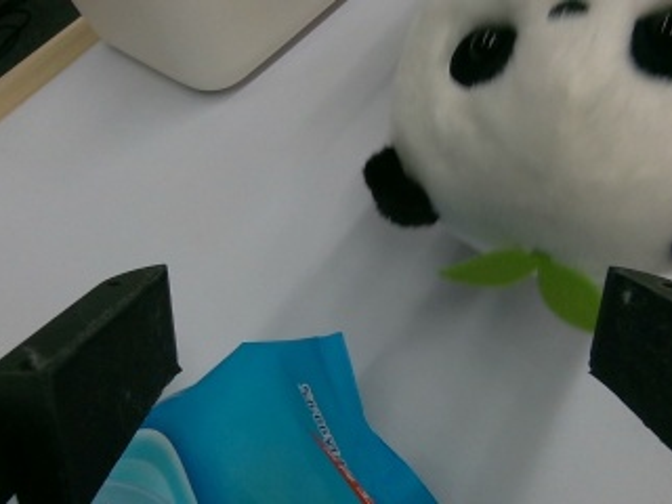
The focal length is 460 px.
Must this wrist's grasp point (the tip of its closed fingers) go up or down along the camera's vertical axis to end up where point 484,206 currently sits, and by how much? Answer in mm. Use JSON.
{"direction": "up", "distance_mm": 22}

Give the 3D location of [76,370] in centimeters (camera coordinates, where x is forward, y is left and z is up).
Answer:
(6.5, 3.7, -1.7)

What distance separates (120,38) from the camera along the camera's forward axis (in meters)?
0.333

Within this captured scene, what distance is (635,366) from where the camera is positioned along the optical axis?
78mm

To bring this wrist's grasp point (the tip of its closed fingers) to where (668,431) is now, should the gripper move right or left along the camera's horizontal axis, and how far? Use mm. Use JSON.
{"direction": "right", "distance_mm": 42}

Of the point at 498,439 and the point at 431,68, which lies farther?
the point at 498,439

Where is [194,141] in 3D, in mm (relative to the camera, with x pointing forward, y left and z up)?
(308, 95, 74)

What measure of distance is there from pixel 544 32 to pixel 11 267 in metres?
0.305

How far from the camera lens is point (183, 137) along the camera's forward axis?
311mm

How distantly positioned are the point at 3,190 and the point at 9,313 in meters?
0.104

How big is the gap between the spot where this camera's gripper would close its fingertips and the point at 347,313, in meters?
0.117

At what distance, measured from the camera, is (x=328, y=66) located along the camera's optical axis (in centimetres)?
32.6

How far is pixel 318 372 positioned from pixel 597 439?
4.61 inches

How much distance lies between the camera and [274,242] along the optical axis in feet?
0.840

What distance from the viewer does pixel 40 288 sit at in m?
0.265

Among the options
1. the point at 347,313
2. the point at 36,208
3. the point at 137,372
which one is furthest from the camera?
the point at 36,208

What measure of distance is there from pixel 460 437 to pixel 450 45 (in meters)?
0.152

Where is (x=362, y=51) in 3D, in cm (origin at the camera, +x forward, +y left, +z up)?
(32.8, -1.9, 14.5)

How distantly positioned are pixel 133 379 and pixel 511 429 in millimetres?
163

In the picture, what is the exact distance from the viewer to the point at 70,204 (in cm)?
29.6

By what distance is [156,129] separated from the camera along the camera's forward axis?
1.050 ft

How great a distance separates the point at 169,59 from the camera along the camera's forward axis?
1.007 feet

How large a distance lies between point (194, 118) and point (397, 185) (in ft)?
0.683

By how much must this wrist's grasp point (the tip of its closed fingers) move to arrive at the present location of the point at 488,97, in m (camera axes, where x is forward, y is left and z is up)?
(0.013, -0.031, 0.050)

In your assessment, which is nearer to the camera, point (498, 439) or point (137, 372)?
point (137, 372)

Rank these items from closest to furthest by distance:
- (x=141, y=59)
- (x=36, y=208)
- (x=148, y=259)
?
(x=148, y=259)
(x=36, y=208)
(x=141, y=59)

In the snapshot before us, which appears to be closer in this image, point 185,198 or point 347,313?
point 347,313
